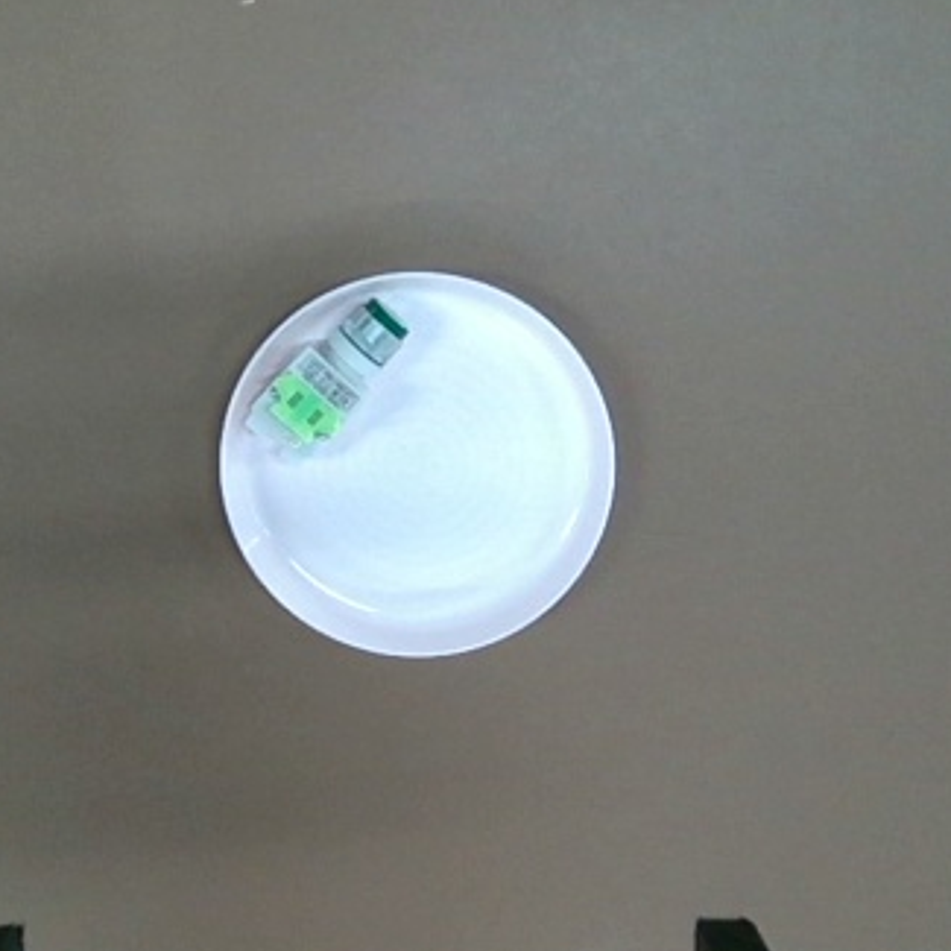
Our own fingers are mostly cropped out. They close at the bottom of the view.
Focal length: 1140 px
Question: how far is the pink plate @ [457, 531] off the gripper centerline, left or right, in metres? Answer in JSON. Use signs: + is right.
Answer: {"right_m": 0.025}

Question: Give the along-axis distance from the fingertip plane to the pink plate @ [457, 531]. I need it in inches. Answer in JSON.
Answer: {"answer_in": 15.6}

